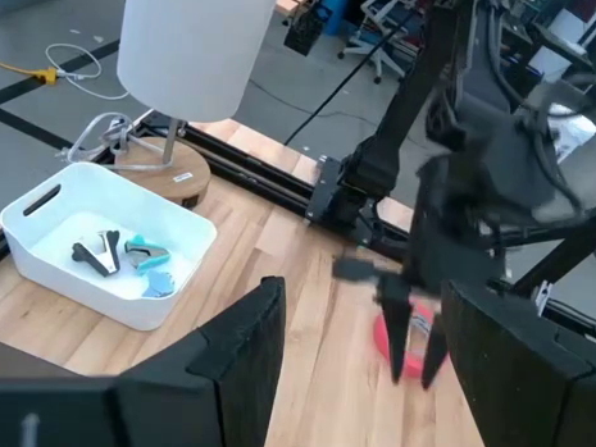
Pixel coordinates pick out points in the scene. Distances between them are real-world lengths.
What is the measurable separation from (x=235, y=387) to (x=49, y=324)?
18.88 inches

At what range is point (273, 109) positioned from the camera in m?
2.717

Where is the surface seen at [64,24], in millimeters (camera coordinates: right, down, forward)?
(-1358, -1162, 2521)

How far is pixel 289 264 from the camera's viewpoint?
651 millimetres

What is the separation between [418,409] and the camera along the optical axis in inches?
21.70

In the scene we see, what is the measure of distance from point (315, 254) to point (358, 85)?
10.462ft

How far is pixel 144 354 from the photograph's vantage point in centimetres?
47.7

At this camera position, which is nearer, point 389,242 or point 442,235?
point 442,235

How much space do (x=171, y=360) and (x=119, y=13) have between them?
11.081 feet

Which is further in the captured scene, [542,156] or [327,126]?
[327,126]

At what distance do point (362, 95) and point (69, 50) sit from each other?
6.900 feet

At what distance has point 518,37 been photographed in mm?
3350

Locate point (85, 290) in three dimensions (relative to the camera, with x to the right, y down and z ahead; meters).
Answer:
(-0.228, 0.072, 0.462)

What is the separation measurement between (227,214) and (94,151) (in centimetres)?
21.1

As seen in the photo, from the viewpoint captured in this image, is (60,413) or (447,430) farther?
(447,430)

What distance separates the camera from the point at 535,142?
0.303 m

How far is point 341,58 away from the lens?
385.4cm

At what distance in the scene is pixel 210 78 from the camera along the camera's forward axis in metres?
0.497

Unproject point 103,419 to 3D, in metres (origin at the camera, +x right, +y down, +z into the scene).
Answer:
(-0.017, 0.017, 0.037)

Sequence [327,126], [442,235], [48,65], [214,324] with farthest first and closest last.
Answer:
1. [327,126]
2. [48,65]
3. [442,235]
4. [214,324]

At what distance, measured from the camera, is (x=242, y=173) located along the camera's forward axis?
744mm

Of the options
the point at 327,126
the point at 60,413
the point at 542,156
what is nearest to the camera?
the point at 60,413

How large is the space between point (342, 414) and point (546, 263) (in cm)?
44.5
